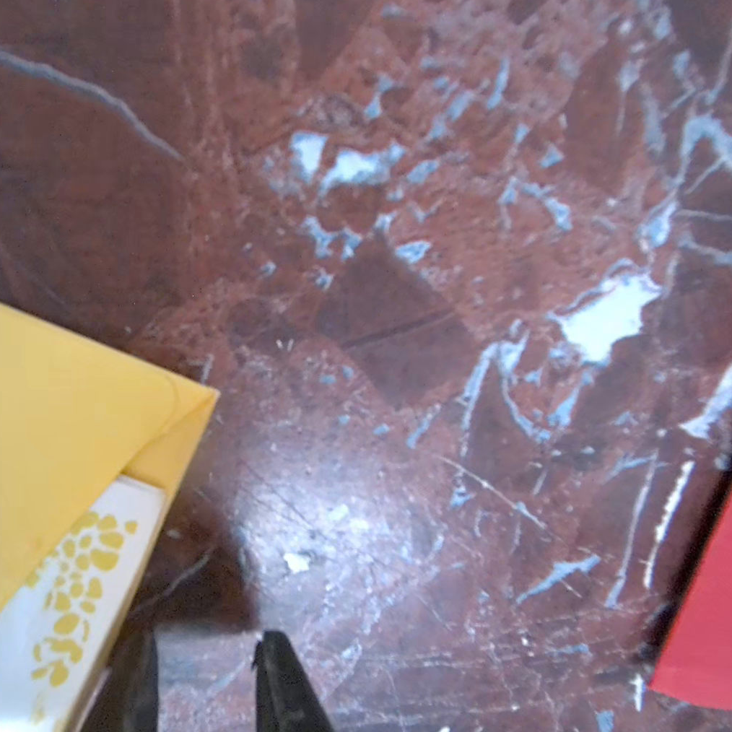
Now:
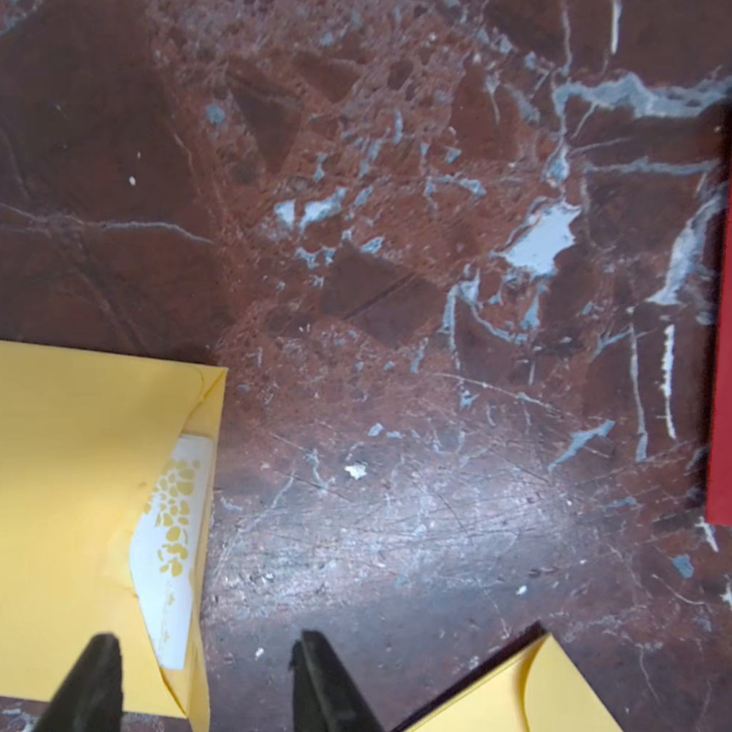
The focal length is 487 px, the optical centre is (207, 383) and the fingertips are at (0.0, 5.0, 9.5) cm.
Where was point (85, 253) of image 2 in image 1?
out of view
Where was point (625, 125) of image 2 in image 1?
out of view
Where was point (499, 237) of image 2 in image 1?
[564, 295]
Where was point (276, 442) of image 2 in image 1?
[198, 502]
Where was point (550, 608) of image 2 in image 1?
out of view
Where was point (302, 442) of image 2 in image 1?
[234, 509]
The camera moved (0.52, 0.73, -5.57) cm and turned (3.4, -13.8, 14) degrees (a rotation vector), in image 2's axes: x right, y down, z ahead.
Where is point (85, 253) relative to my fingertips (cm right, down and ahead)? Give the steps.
Match in image 1: out of view, so can't triangulate
Estimated depth ≈ 13.5 cm
Right of the camera ≈ -3.4 cm
Down from the camera ≈ -3.4 cm
Offset = (right, down, depth) - fingertips = (-3.4, -3.4, 13.5) - (0.0, 5.0, 9.5) = (-3.4, -8.4, 4.0) cm
Would the fingertips close on that exact spot? no
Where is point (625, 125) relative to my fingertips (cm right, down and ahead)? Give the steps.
Match in image 1: out of view, so can't triangulate
Estimated depth ≈ 12.8 cm
Right of the camera ≈ 11.1 cm
Down from the camera ≈ -6.4 cm
Offset = (right, down, depth) - fingertips = (11.1, -6.4, 12.8) - (0.0, 5.0, 9.5) = (11.1, -11.4, 3.3) cm
Would the fingertips close on that exact spot? no
